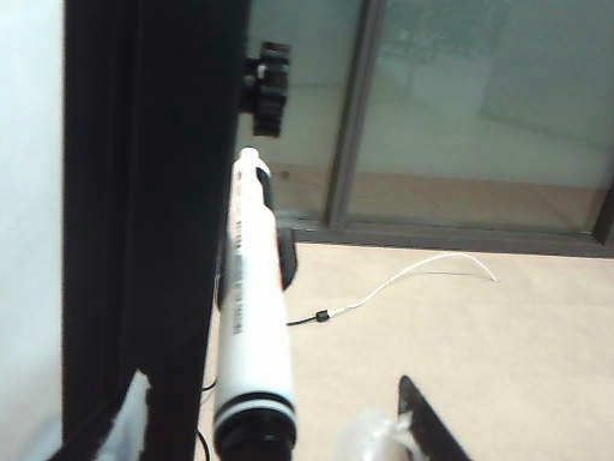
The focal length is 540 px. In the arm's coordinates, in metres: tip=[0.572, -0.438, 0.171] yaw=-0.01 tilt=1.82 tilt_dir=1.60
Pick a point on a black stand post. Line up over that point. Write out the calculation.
Black stand post: pixel (163, 161)
Spot straight below the gripper: (270, 405)
Error right in the picture ≈ -0.030 m
Error up in the picture ≈ 0.029 m
Picture right, in the arm's axes = (cos(yaw), sin(yaw)) = (cos(-0.01), sin(-0.01)) = (1.000, -0.010)
Picture up, in the arm's axes = (-sin(yaw), cos(yaw)) = (0.010, 1.000)
Move = error right × picture right + error up × picture up = -0.030 × (1.000, -0.010) + 0.029 × (0.010, 1.000) = (-0.030, 0.029) m
Goal = tip + move = (0.572, -0.438) + (-0.030, 0.029) = (0.542, -0.409) m
Distance to move = √((-0.030)² + 0.029²) = 0.042 m
Lined up to begin with (within 0.02 m)? 0.042 ≥ 0.02, so no
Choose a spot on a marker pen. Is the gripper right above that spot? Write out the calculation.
Marker pen: pixel (254, 294)
Spot straight below the gripper: (270, 405)
Error right in the picture ≈ -0.007 m
Error up in the picture ≈ 0.029 m
Picture right, in the arm's axes = (cos(yaw), sin(yaw)) = (cos(-0.01), sin(-0.01)) = (1.000, -0.010)
Picture up, in the arm's axes = (-sin(yaw), cos(yaw)) = (0.010, 1.000)
Move = error right × picture right + error up × picture up = -0.007 × (1.000, -0.010) + 0.029 × (0.010, 1.000) = (-0.007, 0.029) m
Goal = tip + move = (0.572, -0.438) + (-0.007, 0.029) = (0.565, -0.409) m
Distance to move = √((-0.007)² + 0.029²) = 0.030 m
Lined up (within 0.02 m)? 0.030 ≥ 0.02, so no
